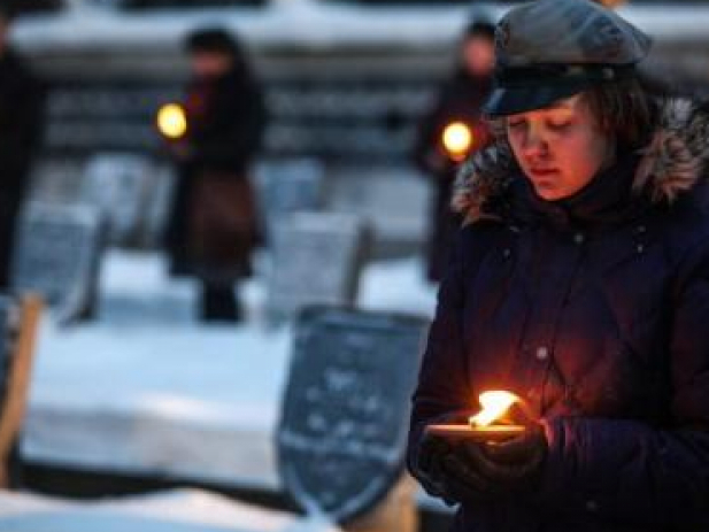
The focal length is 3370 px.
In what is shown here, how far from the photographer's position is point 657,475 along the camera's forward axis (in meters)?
4.89

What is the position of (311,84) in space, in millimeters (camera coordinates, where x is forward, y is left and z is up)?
(27653, 349, 1488)

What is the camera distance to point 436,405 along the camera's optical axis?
5.45 metres

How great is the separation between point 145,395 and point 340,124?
12.2 meters

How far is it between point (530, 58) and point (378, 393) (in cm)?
612

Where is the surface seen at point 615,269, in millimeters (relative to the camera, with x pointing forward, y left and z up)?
(5128, -397, -5)

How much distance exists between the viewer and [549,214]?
5.23m

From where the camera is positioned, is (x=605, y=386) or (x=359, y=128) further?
(x=359, y=128)

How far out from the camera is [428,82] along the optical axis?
86.7 ft

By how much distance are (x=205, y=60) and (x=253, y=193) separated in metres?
1.30

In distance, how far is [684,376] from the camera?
4.95 meters

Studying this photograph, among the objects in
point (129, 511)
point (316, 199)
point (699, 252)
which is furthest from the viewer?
point (316, 199)

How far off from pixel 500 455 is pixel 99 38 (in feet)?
82.2

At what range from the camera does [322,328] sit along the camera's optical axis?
1165 cm

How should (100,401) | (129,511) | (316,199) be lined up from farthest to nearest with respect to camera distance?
(316,199) > (100,401) > (129,511)

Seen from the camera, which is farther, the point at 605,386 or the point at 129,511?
the point at 129,511

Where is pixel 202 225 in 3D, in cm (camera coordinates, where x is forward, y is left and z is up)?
(2006, 90, 24)

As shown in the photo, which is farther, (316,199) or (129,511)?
(316,199)

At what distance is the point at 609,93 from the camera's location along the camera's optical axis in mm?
5159

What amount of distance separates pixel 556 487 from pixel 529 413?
0.17 m

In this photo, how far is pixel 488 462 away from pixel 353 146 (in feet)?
73.9

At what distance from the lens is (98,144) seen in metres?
29.9

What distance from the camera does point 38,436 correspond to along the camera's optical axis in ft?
49.6
